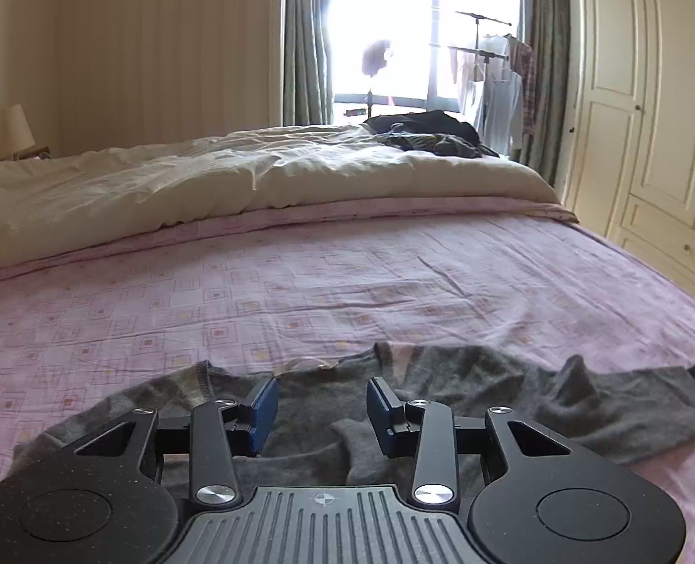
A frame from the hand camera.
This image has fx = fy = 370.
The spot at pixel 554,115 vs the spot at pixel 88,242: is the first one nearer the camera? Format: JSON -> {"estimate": false}
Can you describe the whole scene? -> This is a bedroom seen from over a bed, with a grey garment spread out near the camera and a rumpled cream cover pushed back behind it. A bright window with curtains is at the back, with clothes hanging on a rack in front of it, and cream cupboards stand on the right. A black gripper shows along the bottom edge.
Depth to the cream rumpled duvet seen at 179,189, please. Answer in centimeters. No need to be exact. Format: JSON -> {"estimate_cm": 56}
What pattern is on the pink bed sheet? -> It has a printed pattern of small squares.
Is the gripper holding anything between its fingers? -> No, its fingers are open and empty.
